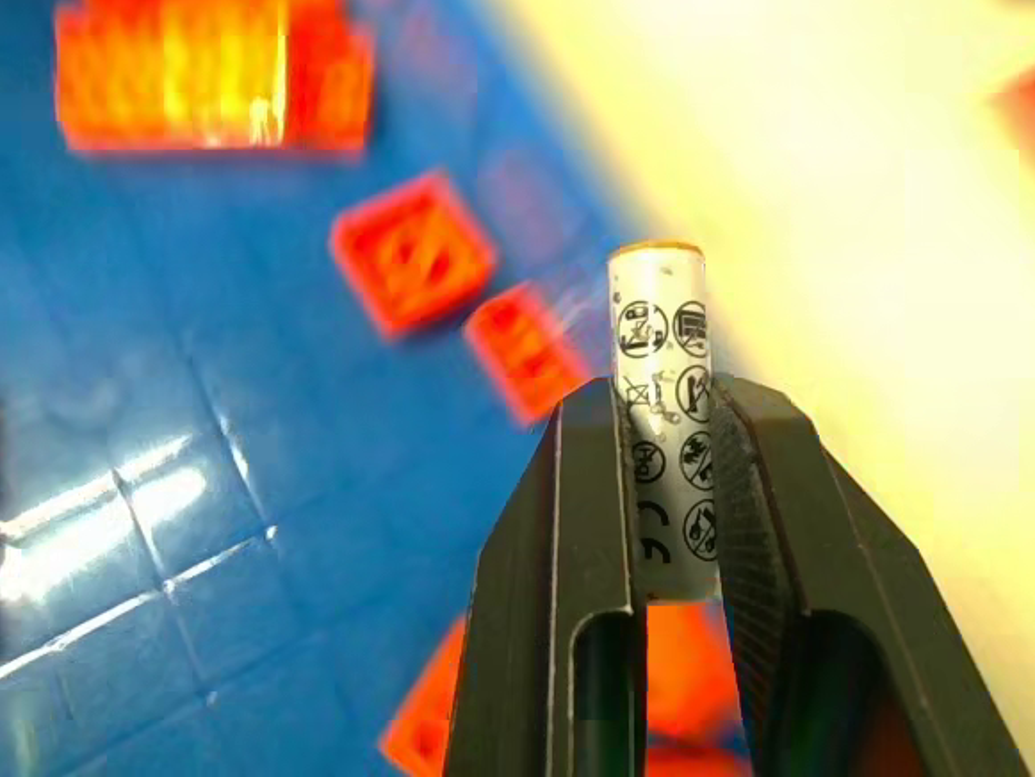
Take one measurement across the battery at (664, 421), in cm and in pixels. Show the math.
Real size ≈ 4.8 cm
Opposite edges: (657, 241), (672, 600)
Size in the image = √((672 - 657)² + (600 - 241)²) = 359 px
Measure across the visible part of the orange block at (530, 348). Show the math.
Real size ≈ 2.3 cm
Opposite edges: (490, 375), (560, 329)
Size in the image = √((560 - 490)² + (375 - 329)²) = 84 px
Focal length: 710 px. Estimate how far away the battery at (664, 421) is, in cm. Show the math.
Distance = focal length × real size / size in the image = 710 × 4.8 / 359 = 9.5 cm
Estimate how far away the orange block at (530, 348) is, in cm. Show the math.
Distance = focal length × real size / size in the image = 710 × 2.3 / 84 = 19.4 cm
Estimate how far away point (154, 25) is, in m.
0.201
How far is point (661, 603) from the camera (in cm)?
9.0
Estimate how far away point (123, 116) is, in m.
0.193
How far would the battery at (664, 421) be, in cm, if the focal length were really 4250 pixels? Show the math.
Distance = focal length × real size / size in the image = 4250 × 4.8 / 359 = 56.8 cm
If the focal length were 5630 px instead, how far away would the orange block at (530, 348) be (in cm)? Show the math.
Distance = focal length × real size / size in the image = 5630 × 2.3 / 84 = 154.2 cm
